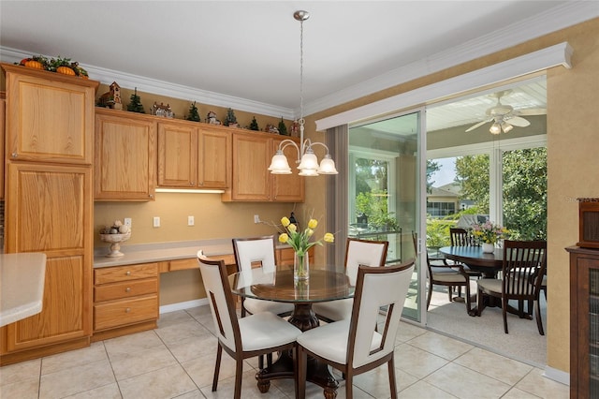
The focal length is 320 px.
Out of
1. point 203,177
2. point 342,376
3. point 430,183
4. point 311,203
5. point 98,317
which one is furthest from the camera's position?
point 430,183

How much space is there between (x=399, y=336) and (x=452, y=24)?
9.57 ft

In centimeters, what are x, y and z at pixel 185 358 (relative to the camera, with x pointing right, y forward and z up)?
(-100, 285, -139)

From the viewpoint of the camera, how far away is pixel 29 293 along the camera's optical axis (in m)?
1.15

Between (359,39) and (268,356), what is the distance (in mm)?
2770

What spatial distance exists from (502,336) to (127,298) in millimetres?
3813

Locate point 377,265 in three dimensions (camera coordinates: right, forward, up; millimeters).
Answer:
(711, 2953, -600)

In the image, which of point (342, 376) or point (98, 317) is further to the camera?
point (98, 317)

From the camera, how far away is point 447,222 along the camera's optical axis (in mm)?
6391

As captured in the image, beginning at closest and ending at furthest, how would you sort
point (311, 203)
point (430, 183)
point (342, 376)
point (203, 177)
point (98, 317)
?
point (342, 376) → point (98, 317) → point (203, 177) → point (311, 203) → point (430, 183)

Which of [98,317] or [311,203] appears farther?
[311,203]

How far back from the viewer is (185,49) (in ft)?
10.2

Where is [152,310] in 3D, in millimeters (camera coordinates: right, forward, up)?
(-1554, 3422, -1169)

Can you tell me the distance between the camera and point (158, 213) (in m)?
4.01

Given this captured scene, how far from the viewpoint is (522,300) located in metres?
3.51

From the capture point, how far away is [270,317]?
246cm

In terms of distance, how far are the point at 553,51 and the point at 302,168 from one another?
2.01 metres

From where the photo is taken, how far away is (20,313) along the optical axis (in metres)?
1.00

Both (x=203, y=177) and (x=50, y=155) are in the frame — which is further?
(x=203, y=177)

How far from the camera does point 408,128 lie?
3656mm

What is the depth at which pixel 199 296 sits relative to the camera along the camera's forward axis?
4.34m

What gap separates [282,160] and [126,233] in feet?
6.83

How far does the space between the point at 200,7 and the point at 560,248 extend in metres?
3.29
